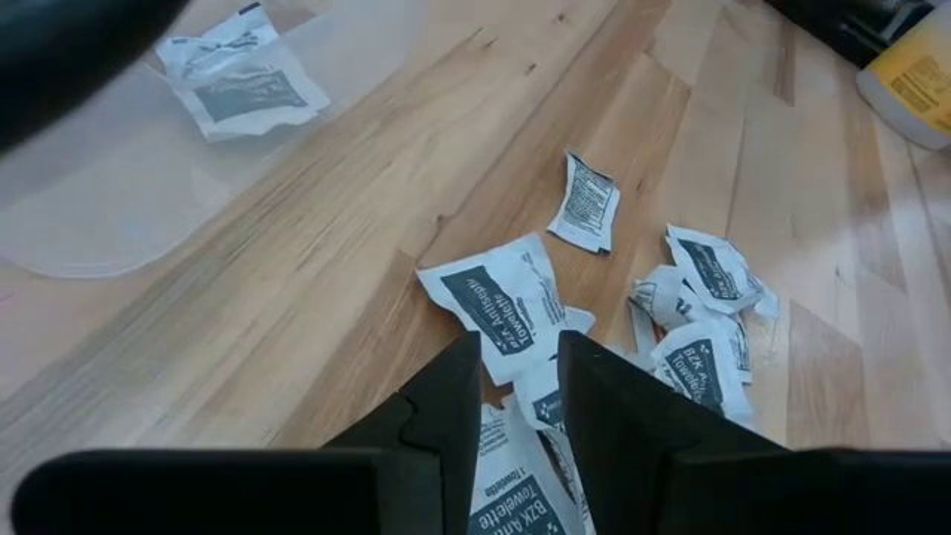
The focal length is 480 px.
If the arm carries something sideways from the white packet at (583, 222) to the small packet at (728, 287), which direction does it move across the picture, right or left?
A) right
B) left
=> A
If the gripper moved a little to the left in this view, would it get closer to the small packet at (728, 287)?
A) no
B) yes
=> A
